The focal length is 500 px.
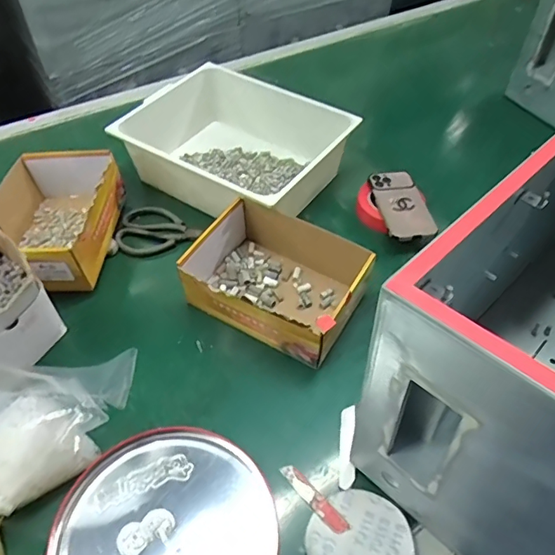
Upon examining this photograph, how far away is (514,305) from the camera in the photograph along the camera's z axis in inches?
29.29

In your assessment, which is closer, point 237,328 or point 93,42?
point 237,328

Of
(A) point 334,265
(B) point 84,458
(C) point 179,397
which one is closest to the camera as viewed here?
(B) point 84,458

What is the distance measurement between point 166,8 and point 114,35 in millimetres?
138

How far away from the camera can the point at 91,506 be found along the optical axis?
1.885 feet

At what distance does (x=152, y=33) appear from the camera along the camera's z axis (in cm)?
121.1

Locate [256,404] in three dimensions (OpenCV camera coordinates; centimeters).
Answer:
(-2.8, 17.4, 68.8)

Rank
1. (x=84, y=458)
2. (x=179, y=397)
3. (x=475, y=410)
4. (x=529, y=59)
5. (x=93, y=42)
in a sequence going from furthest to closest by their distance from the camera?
(x=93, y=42), (x=529, y=59), (x=179, y=397), (x=84, y=458), (x=475, y=410)

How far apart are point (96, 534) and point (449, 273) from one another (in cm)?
52.2

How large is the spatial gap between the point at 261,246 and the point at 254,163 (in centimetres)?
20.8

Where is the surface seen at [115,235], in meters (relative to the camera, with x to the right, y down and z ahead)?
(-0.271, -0.069, 0.838)

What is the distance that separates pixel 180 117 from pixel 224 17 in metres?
0.47

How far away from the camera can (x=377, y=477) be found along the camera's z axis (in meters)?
0.58

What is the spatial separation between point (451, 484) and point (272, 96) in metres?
0.74

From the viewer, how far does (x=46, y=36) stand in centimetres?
109.3

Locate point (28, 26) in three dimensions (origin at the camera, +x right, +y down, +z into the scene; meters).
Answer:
(-0.529, -0.533, 1.067)

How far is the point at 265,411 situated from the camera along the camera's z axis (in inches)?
27.06

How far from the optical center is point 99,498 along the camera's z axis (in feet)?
1.91

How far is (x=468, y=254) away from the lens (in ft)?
2.04

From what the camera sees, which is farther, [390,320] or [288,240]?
[288,240]

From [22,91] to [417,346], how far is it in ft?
7.27

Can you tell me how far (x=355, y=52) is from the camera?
1463mm
